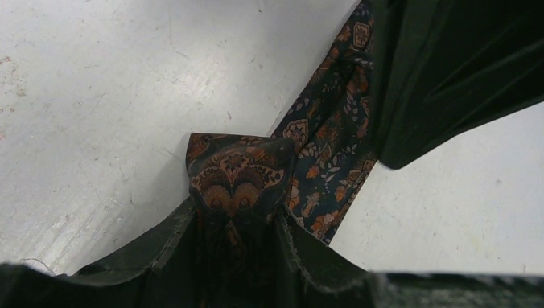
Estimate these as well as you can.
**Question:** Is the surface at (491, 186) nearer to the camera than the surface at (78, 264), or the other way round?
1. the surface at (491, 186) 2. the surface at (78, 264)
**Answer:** 2

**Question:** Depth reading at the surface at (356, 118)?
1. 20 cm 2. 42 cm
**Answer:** 1

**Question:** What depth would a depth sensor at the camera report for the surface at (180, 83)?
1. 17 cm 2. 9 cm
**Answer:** 1

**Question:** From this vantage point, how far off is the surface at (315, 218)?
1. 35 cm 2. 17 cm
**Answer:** 2

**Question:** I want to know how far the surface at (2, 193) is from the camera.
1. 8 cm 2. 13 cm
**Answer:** 2

